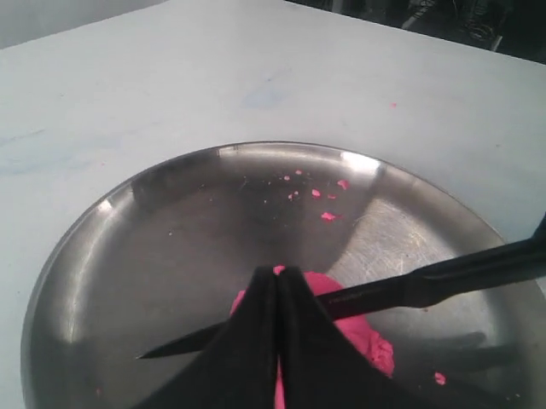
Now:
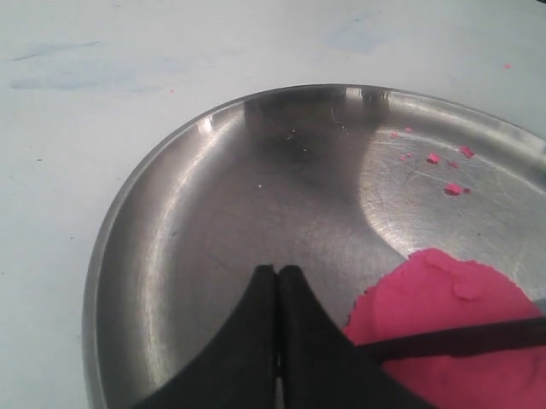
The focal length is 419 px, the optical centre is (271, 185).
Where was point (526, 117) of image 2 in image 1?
[403, 147]
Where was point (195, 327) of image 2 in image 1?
[108, 350]
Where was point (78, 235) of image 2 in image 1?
[21, 293]
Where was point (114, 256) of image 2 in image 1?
[45, 305]
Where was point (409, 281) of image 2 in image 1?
hidden
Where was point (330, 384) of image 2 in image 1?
on the gripper
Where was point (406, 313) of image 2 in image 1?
hidden
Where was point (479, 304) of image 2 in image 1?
hidden
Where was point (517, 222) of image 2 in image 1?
[375, 237]
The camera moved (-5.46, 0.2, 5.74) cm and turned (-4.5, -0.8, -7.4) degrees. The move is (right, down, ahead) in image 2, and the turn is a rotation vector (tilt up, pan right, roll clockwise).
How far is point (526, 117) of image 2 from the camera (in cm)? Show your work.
In image 1: (403, 147)
Lens distortion: small
Corrected for the turn = (403, 147) rotated by (4.5, 0.8, 7.4) degrees = (417, 131)
Parallax in x = 417 - 526 = -109 px
Pixels from centre = 417 - 271 = 146 px
Depth = (focal length · move right - pixels from centre · move ahead) / parallax = (419 · (-5.46) - 146 · 5.74) / (-109) = (-2287.74 - 838.04) / (-109) = -3125.78 / (-109) = 28.7 cm
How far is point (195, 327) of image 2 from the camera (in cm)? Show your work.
In image 1: (108, 350)
Lens distortion: small
Corrected for the turn = (108, 350) rotated by (4.5, 0.8, 7.4) degrees = (102, 291)
Parallax in x = 102 - 195 = -93 px
Pixels from centre = 102 - 271 = -169 px
Depth = (focal length · move right - pixels from centre · move ahead) / parallax = (419 · (-5.46) - (-169) · 5.74) / (-93) = (-2287.74 - (-970.06)) / (-93) = -1317.68 / (-93) = 14.2 cm
